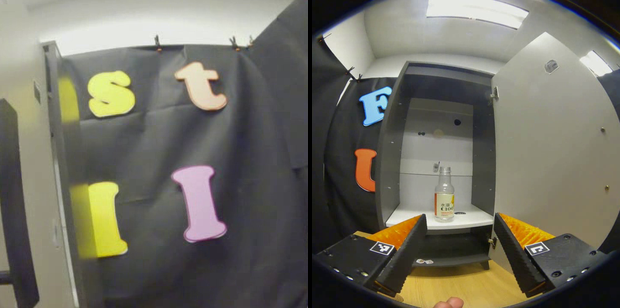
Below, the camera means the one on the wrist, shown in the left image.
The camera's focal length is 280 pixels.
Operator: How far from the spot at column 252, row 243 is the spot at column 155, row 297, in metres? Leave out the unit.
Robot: 0.48
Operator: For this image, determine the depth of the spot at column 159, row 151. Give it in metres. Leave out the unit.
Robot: 1.16
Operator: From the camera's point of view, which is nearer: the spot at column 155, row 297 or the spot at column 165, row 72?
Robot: spot at column 155, row 297
